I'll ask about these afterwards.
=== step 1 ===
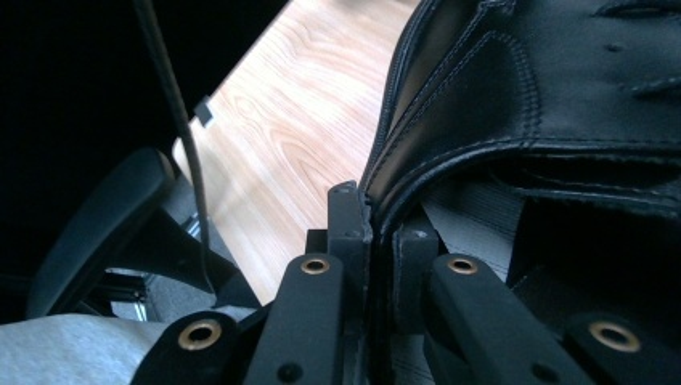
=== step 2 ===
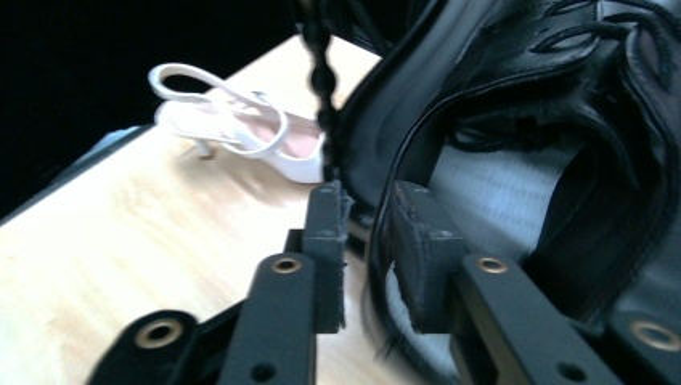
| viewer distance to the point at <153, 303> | 12.1 in |
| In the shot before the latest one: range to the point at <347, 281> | 3.2 in |
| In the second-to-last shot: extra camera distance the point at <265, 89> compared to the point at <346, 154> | 3.8 in |
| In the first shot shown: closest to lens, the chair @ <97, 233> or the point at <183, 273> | the chair @ <97, 233> |
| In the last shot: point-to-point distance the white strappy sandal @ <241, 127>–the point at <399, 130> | 6.6 in |
